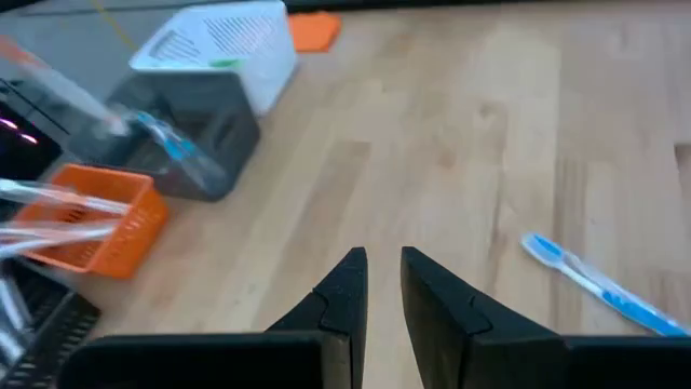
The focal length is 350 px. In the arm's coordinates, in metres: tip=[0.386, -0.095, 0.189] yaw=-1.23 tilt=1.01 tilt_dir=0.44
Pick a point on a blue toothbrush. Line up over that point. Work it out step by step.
Blue toothbrush: pixel (605, 286)
Spot straight below the gripper: (407, 378)
Offset right in the picture ≈ 0.157 m
Offset up in the picture ≈ 0.055 m
Picture right, in the arm's axes = (cos(yaw), sin(yaw)) = (cos(-1.23), sin(-1.23)) = (0.334, -0.942)
Picture up, in the arm's axes = (-sin(yaw), cos(yaw)) = (0.942, 0.334)
Move = offset right × picture right + offset up × picture up = 0.157 × (0.334, -0.942) + 0.055 × (0.942, 0.334) = (0.104, -0.130) m
Goal = tip + move = (0.386, -0.095) + (0.104, -0.130) = (0.490, -0.225) m
Length of the move = √(0.104² + (-0.130)²) = 0.166 m
Lined up to begin with (within 0.02 m)? 0.166 ≥ 0.02, so no
